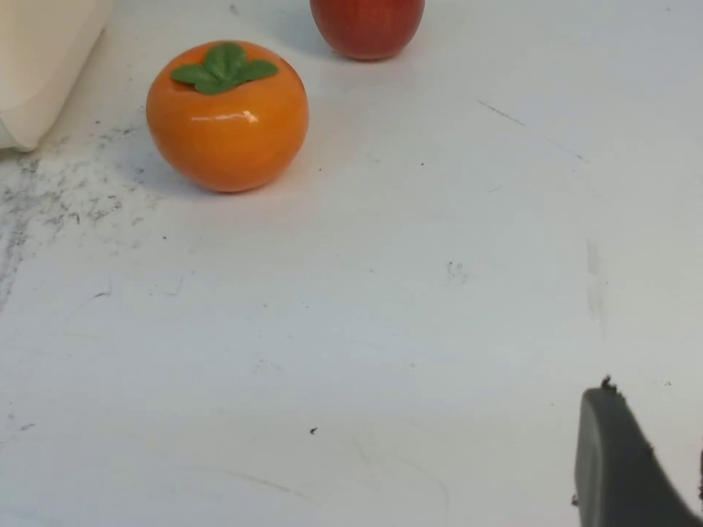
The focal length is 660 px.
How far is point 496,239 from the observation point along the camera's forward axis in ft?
1.08

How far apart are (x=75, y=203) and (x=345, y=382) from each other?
0.19m

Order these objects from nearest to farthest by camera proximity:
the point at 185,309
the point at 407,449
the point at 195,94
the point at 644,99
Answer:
the point at 407,449 < the point at 185,309 < the point at 195,94 < the point at 644,99

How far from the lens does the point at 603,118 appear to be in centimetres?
41.2

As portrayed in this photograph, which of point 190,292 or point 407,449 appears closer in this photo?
point 407,449

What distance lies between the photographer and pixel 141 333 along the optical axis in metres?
0.30

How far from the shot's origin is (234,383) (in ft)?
0.89

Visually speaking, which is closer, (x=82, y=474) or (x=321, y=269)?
(x=82, y=474)

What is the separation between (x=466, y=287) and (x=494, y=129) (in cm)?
14.2

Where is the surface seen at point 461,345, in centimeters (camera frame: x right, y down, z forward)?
(4.7, 3.5, 27.9)

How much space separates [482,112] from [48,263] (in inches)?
10.40

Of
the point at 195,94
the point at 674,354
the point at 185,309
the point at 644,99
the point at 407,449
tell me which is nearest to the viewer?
the point at 407,449

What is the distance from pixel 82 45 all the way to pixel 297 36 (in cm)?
15.6

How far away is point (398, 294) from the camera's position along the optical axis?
304 mm

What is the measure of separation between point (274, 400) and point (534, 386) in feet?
0.34

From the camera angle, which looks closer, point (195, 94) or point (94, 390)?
point (94, 390)

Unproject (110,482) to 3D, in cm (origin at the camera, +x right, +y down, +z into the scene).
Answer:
(-8.5, 7.8, 24.3)

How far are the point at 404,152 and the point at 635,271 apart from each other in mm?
151

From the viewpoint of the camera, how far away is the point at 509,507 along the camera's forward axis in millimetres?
225

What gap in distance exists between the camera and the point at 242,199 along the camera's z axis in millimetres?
365

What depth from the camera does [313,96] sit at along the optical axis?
0.45m

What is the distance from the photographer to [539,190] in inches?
14.11

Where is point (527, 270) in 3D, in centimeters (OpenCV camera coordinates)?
(8.4, 0.3, 31.1)
